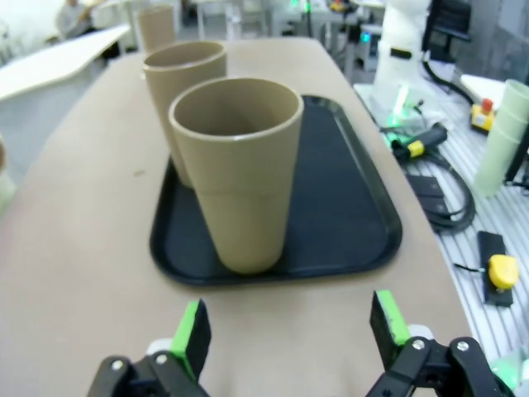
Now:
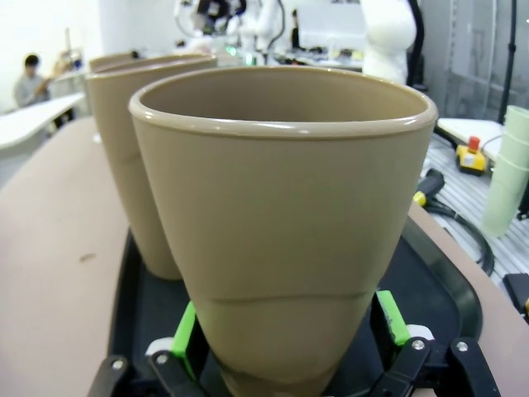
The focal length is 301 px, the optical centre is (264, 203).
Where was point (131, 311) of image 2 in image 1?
[167, 208]
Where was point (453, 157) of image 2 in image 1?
[467, 114]
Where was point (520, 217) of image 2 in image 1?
[505, 183]
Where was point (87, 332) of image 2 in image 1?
[137, 221]
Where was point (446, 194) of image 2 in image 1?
[449, 147]
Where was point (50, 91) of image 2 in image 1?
[92, 17]
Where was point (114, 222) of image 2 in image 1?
[159, 148]
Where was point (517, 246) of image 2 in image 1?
[503, 208]
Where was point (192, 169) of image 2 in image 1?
[189, 149]
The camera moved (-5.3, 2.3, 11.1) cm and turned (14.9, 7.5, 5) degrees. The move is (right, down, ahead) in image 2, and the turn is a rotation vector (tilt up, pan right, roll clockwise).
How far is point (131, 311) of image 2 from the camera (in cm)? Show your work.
In image 1: (167, 208)
Lens distortion: too large to triangulate
Depth ~ 19.1 cm
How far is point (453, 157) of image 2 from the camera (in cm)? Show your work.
In image 1: (467, 114)
Lens distortion: too large to triangulate
Depth ~ 78.5 cm
